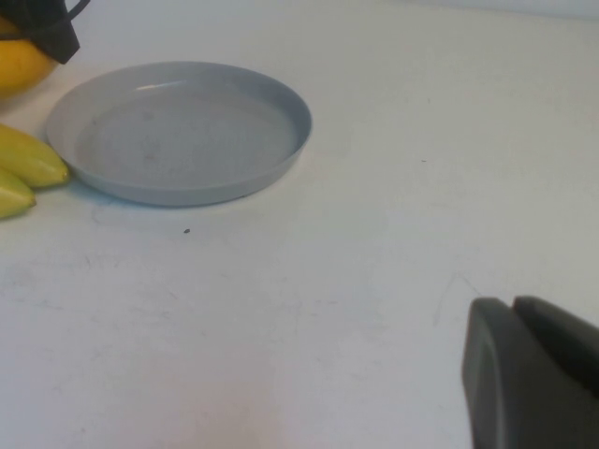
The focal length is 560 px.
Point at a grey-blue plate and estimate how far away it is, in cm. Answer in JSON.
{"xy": [178, 131], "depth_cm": 45.6}
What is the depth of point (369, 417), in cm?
27.6
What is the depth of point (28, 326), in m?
0.305
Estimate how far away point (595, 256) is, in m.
0.378
